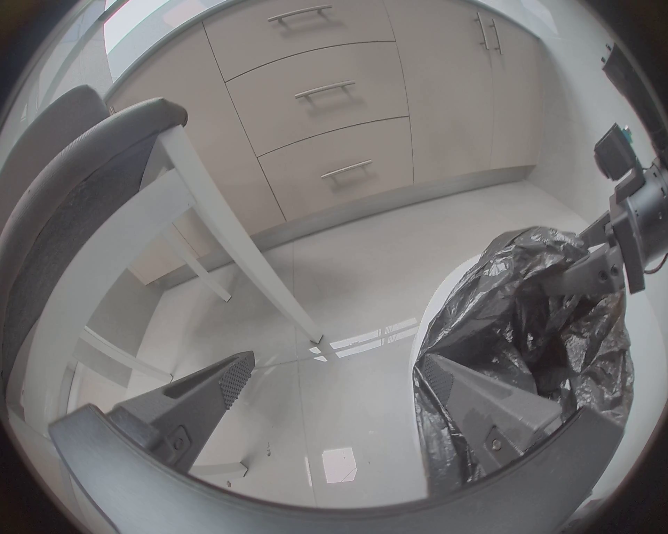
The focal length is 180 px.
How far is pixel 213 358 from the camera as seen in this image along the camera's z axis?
1.374 ft

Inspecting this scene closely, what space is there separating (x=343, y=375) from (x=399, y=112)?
0.680 m

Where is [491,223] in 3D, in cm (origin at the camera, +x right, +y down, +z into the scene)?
(55.3, -15.7, 49.5)

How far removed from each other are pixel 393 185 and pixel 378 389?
1.904ft

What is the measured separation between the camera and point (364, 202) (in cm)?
64.0

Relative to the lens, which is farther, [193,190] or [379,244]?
[379,244]

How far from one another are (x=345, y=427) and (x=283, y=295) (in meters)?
0.263

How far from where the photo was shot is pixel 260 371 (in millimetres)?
371

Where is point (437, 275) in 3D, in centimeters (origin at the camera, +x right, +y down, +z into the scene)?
(27.0, 1.9, 42.7)

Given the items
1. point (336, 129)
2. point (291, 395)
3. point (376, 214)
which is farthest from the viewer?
point (376, 214)

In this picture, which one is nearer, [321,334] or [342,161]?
[321,334]

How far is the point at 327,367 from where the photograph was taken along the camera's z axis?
1.139 feet

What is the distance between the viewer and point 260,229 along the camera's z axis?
0.584 m

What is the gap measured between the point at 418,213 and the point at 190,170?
2.229ft

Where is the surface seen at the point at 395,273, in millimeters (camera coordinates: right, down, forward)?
(166, 14, 470)

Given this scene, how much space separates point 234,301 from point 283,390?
0.348 meters

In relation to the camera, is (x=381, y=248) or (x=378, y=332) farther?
(x=381, y=248)

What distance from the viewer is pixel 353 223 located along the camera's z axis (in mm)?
680

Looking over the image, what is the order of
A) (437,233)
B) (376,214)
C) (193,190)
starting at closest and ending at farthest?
(193,190), (437,233), (376,214)

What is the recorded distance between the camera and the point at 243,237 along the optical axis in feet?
0.636

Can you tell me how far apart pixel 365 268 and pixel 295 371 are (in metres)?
0.324

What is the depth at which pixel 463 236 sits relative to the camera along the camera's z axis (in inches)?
19.37

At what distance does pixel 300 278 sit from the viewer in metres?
0.546
